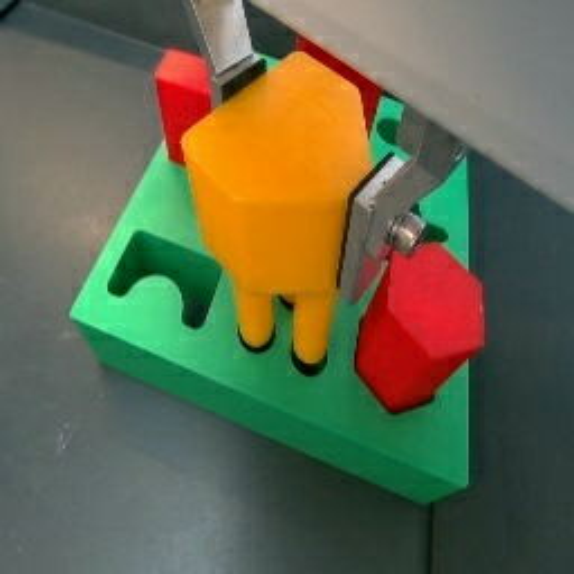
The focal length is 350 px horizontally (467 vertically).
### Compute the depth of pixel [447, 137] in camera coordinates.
87 mm.

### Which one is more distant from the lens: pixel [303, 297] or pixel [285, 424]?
Pixel [285, 424].

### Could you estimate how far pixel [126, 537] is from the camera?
200 mm.

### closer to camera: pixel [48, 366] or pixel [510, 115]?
Pixel [510, 115].

